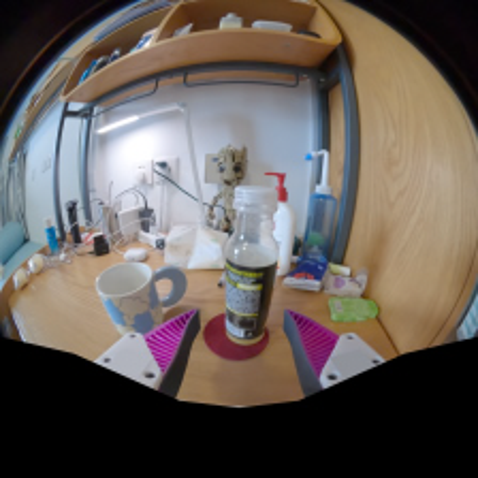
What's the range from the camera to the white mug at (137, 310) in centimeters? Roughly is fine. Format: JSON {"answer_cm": 18}
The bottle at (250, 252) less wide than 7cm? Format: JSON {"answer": true}
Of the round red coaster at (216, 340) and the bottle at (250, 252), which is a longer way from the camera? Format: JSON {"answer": "round red coaster"}
